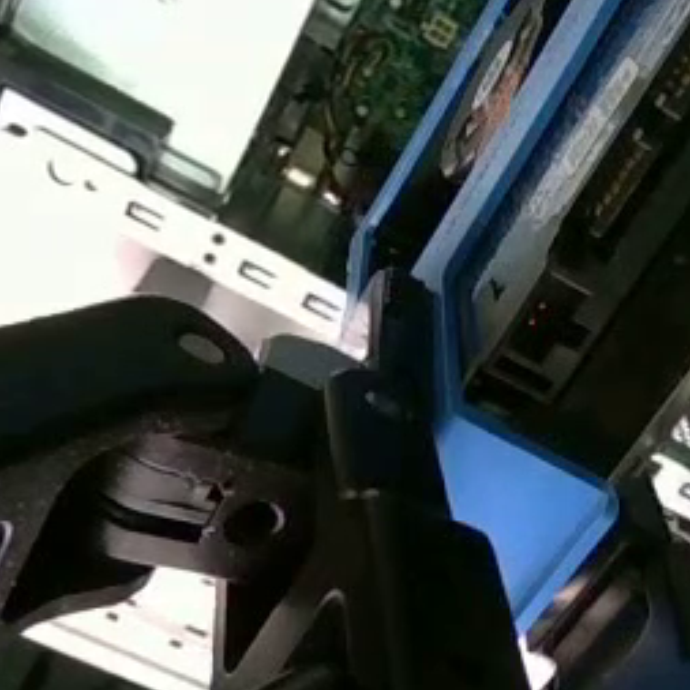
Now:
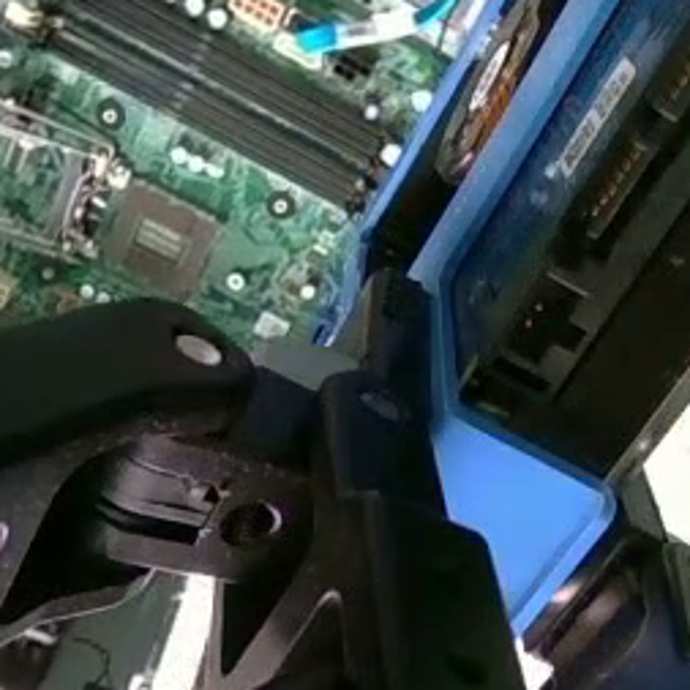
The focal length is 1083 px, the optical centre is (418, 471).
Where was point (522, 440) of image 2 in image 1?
moved
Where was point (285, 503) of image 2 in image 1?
moved
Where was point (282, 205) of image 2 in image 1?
out of view
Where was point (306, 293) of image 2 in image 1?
out of view
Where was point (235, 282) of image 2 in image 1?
out of view
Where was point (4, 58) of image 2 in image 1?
out of view
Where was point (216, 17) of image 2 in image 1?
out of view
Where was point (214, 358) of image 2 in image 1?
on the gripper
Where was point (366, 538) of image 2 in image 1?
on the gripper
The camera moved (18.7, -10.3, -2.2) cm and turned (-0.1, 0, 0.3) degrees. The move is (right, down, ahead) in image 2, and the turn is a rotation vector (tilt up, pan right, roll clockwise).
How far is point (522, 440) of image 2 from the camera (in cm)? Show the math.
In image 1: it moved, so can't triangulate
Estimated depth ≈ 13.6 cm
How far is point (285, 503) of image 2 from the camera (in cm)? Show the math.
In image 1: it moved, so can't triangulate
Estimated depth ≈ 11.0 cm
